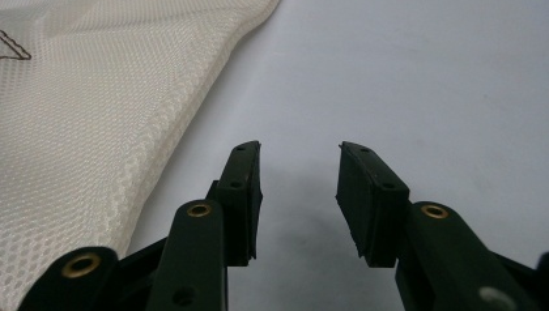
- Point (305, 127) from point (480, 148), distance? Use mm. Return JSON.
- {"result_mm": 84}
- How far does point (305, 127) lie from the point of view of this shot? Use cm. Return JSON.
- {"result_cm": 15.2}
